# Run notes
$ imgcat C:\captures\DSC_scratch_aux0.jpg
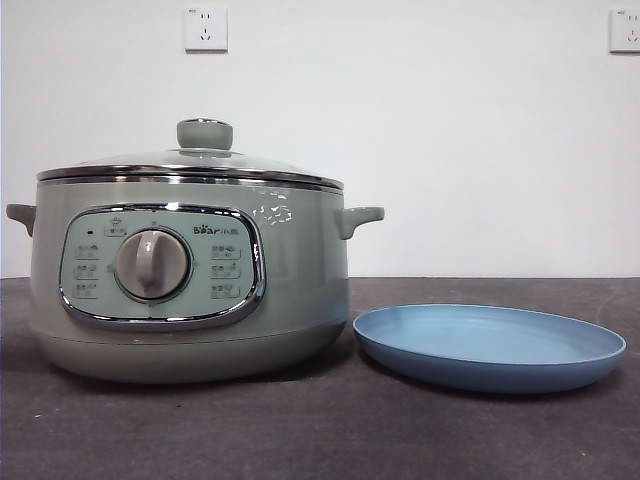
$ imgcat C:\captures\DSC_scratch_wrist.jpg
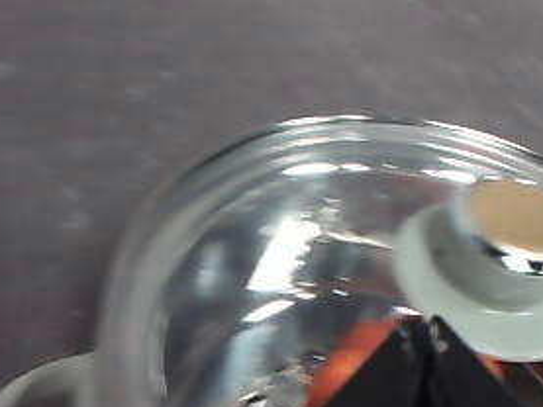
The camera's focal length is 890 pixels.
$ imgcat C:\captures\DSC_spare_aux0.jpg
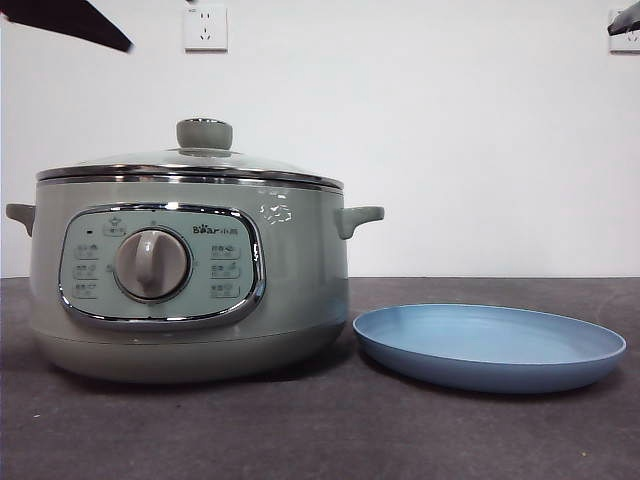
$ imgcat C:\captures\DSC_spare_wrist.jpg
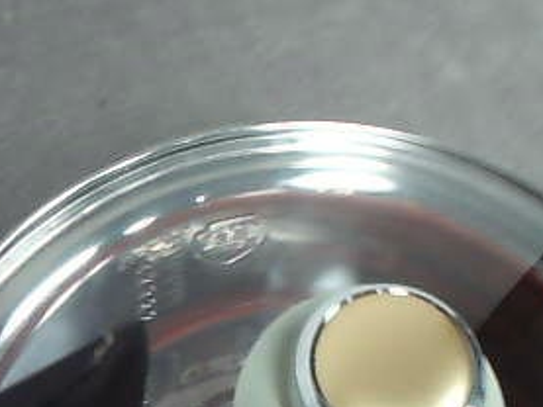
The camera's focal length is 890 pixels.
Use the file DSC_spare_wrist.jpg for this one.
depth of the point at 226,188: 0.31 m
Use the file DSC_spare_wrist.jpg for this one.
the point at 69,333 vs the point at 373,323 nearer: The point at 373,323
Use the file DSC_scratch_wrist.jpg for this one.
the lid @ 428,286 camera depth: 0.28 m
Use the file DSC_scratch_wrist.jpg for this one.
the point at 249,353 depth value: 0.33 m
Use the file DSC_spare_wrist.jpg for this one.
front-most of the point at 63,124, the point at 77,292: The point at 77,292
